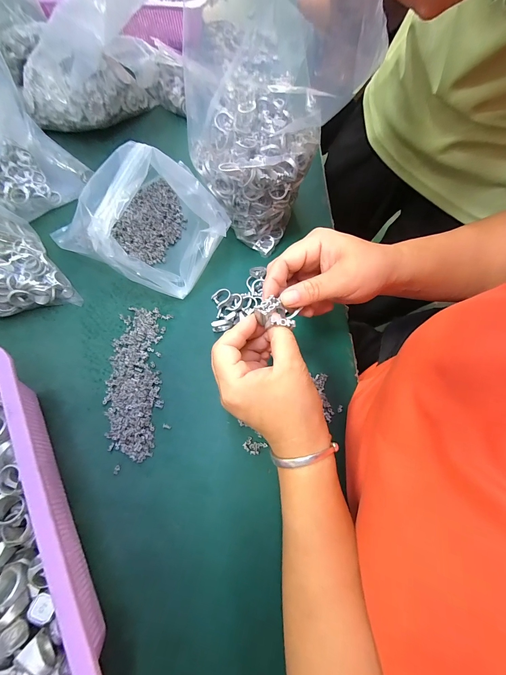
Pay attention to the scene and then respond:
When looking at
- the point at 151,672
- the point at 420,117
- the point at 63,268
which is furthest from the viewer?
the point at 63,268

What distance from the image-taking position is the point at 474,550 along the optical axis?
0.415 feet

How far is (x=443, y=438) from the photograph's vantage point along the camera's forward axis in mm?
166

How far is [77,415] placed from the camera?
0.294 metres

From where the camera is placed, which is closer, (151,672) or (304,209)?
(151,672)

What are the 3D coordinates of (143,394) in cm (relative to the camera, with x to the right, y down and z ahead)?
(-12.0, 6.3, 29.7)

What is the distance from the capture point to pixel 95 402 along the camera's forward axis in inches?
11.76

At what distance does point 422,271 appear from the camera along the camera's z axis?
237mm

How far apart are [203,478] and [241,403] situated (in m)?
0.138

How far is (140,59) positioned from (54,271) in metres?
0.321

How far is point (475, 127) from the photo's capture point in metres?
0.277

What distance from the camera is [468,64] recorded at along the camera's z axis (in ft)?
0.799

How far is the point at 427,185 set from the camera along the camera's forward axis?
1.167 ft

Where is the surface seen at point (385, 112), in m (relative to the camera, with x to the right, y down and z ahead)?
(0.178, -0.300, 0.361)

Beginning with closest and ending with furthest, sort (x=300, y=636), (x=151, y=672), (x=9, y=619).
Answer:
1. (x=300, y=636)
2. (x=9, y=619)
3. (x=151, y=672)

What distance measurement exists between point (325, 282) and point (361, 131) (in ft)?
1.186

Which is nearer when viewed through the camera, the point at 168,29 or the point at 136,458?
the point at 136,458

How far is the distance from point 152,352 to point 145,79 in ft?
1.324

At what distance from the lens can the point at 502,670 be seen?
0.101 meters

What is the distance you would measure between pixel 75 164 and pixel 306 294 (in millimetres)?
402

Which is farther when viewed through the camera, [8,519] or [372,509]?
[8,519]

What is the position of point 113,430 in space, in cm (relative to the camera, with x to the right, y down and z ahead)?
(-14.8, 9.9, 28.7)

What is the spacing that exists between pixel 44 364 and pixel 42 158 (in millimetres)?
314
